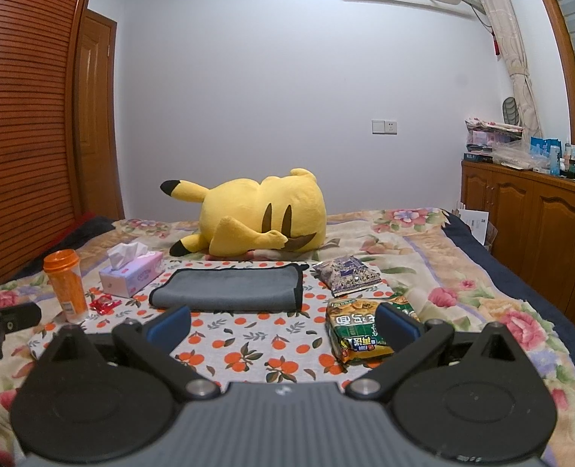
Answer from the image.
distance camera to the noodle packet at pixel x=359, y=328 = 14.2in
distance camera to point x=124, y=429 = 1.4in
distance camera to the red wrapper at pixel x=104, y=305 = 18.4in
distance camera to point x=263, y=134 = 68.0in
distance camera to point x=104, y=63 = 58.4in
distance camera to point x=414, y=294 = 20.6in
